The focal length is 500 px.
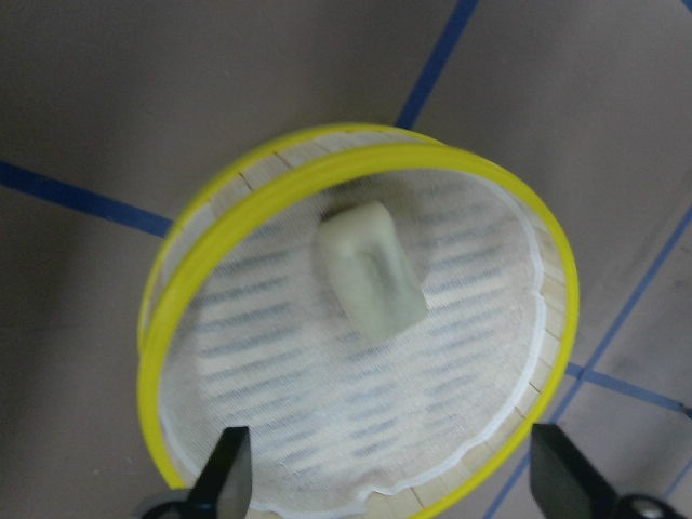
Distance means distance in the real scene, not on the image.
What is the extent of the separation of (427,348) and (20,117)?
225 millimetres

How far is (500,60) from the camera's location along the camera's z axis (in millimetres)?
262

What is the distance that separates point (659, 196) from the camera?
33.4 cm

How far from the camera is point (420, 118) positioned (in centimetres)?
26.0

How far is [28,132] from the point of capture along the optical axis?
20.8cm

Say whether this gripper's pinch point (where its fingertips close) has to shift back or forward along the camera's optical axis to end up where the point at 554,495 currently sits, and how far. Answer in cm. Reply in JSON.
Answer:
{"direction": "back", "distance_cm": 2.9}

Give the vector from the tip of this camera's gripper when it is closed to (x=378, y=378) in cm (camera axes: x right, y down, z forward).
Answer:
(0.4, 0.9, 11.9)

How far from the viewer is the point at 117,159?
0.730ft

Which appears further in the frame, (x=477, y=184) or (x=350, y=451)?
(x=350, y=451)

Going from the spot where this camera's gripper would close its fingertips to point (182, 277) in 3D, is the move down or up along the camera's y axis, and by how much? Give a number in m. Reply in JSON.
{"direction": "up", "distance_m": 0.051}

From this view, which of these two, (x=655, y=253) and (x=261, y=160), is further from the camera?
(x=655, y=253)

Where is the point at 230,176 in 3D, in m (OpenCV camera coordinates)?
(-0.056, -0.038, 0.234)

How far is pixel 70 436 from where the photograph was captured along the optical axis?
10.44 inches

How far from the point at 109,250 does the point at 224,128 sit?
0.260ft

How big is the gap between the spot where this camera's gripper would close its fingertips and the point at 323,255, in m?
0.10

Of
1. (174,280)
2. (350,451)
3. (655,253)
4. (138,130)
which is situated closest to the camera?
(174,280)

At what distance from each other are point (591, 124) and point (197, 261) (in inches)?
9.46

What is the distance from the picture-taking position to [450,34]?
9.79 inches

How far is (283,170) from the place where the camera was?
22.1 centimetres

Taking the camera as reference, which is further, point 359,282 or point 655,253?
point 655,253

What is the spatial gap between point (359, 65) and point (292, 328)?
13.3cm

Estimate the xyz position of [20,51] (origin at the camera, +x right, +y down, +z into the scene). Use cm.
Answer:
(-13.1, -8.2, 19.7)

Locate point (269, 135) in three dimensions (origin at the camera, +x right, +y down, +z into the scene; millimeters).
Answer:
(-39, -59, 239)

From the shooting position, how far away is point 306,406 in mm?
271

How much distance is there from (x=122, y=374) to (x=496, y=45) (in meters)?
0.26

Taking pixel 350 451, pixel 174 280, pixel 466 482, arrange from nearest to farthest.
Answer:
1. pixel 174 280
2. pixel 350 451
3. pixel 466 482

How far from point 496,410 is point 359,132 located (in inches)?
7.59
